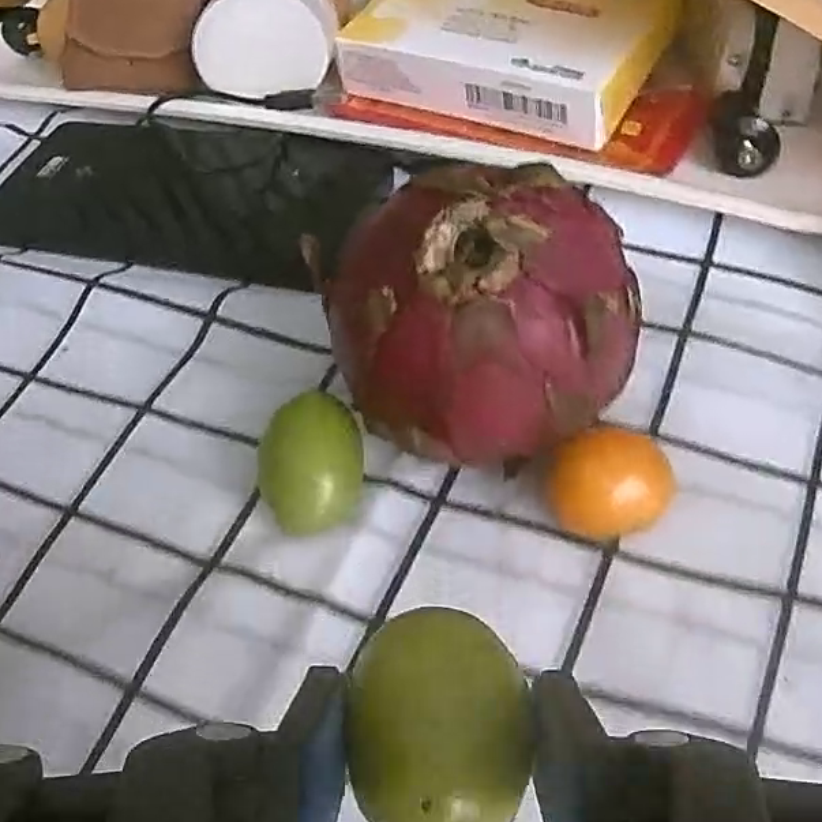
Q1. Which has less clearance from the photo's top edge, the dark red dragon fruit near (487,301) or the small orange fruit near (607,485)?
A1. The dark red dragon fruit

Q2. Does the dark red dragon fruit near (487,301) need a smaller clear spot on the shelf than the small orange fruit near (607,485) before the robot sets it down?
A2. No

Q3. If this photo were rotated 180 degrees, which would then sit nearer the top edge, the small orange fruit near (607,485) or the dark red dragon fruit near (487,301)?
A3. The small orange fruit

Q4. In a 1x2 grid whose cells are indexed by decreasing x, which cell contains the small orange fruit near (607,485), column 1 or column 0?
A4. Column 0

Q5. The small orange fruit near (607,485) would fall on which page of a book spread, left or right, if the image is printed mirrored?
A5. Left

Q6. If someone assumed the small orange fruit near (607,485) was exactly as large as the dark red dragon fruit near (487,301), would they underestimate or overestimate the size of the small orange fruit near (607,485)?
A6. Overestimate

